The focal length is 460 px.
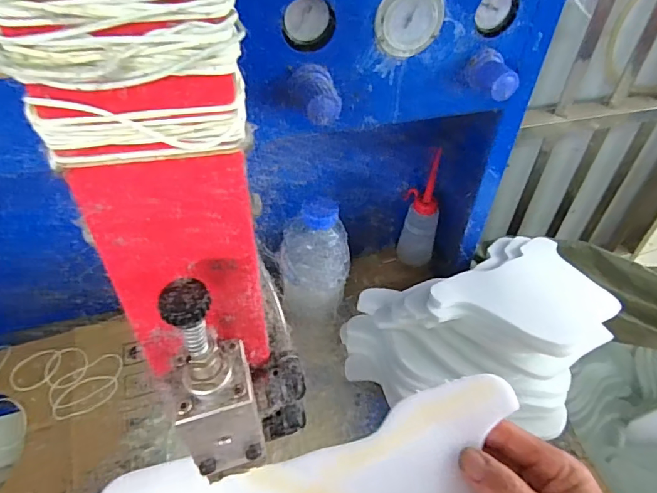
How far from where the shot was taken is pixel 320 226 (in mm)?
513

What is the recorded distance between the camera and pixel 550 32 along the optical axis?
39.8cm

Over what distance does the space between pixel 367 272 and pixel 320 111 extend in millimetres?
374

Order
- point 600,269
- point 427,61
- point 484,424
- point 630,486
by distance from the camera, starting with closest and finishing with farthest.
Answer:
1. point 484,424
2. point 427,61
3. point 600,269
4. point 630,486

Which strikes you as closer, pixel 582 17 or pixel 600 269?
pixel 582 17

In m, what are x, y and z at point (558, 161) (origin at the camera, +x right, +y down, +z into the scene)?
(0.408, -0.152, 0.792)

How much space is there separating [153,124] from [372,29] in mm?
255

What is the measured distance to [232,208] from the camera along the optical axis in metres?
0.184

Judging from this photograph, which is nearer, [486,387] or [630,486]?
[486,387]

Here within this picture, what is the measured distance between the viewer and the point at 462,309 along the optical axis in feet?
1.582

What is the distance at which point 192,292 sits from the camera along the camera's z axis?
182 millimetres

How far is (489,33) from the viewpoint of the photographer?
1.297ft

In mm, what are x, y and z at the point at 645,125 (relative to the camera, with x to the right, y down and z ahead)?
(531, -204, 739)

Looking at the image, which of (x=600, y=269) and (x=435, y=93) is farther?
(x=600, y=269)

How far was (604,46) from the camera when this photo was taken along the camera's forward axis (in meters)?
0.640

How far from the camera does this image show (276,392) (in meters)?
0.248

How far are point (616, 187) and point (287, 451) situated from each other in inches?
30.06

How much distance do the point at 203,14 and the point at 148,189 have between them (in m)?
0.065

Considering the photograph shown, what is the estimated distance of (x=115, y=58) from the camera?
0.126 meters

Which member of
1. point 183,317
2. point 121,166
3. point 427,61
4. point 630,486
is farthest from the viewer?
point 630,486

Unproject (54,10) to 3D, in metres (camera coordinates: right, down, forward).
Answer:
(-0.070, -0.061, 0.119)

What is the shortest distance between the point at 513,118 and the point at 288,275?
30.5cm

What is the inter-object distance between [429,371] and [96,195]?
39.1 centimetres
